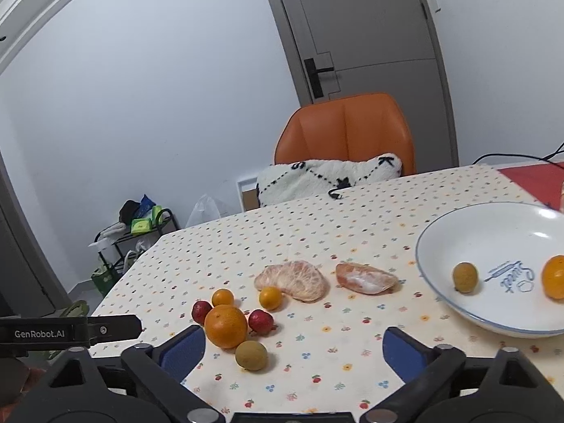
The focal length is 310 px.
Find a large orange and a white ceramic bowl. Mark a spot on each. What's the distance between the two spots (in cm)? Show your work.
Large orange: at (226, 326), depth: about 26.3 cm
White ceramic bowl: at (509, 241), depth: about 27.4 cm
Offset across the image: about 30.7 cm
Depth offset = 27.4 - 26.3 = 1.1 cm
Straight-line distance = sqrt(offset across the image^2 + depth offset^2) = sqrt(30.7^2 + 1.1^2) = 30.7 cm
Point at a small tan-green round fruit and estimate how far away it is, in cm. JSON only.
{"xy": [251, 355], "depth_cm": 23.9}
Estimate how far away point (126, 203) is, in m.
1.807
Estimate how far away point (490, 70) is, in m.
0.924
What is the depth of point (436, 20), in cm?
116.8
